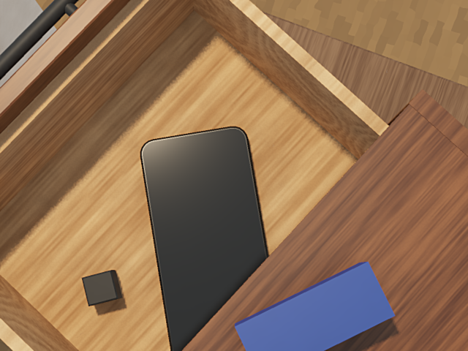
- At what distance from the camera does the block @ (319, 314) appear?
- 42.7 cm
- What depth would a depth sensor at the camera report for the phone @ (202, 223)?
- 58.5 cm
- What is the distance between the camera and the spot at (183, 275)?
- 58.1 cm
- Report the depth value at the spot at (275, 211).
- 59.4 cm
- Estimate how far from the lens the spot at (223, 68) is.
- 60.6 cm
